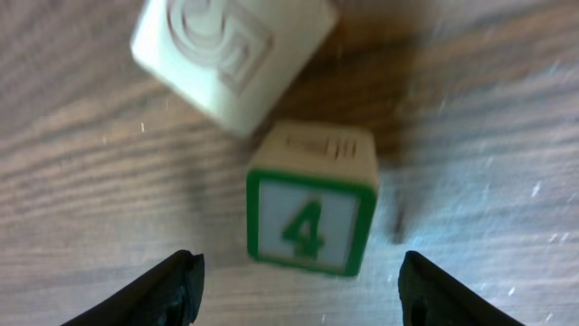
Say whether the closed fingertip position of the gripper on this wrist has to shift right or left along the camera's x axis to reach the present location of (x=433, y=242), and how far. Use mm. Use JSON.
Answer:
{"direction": "right", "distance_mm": 51}

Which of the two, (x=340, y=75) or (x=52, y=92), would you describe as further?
(x=52, y=92)

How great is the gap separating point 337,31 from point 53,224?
0.15m

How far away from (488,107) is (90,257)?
0.18m

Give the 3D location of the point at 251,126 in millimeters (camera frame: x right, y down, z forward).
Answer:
(-8, -8, 61)

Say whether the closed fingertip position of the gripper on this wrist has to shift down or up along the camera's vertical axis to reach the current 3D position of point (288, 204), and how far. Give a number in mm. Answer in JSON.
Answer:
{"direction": "up", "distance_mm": 24}

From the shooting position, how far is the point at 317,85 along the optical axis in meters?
0.08

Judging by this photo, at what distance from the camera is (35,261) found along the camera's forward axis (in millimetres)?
156

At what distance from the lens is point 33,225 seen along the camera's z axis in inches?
5.58

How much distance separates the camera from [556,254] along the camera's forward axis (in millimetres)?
94

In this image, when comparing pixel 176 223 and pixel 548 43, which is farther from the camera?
pixel 176 223

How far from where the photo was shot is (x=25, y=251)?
0.502 feet

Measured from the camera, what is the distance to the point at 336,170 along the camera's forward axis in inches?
2.61

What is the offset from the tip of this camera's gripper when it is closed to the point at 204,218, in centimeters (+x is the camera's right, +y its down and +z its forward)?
(-3.3, -1.2, 2.2)

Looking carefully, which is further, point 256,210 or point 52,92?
point 52,92

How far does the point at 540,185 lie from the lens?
0.09 m

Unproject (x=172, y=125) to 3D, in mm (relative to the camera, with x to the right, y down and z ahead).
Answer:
(-40, -13, 100)

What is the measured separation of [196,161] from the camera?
10.5 centimetres

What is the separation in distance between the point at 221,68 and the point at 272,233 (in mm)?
41

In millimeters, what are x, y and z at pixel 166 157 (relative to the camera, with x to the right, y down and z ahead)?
(-45, -2, 107)

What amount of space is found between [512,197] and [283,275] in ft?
0.28

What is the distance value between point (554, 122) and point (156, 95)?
0.380 ft

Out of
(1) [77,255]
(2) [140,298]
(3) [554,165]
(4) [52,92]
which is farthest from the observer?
(1) [77,255]

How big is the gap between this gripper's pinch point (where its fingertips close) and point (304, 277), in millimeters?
31

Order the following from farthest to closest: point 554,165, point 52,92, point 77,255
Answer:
point 77,255 → point 52,92 → point 554,165

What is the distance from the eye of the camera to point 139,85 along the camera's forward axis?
0.313ft
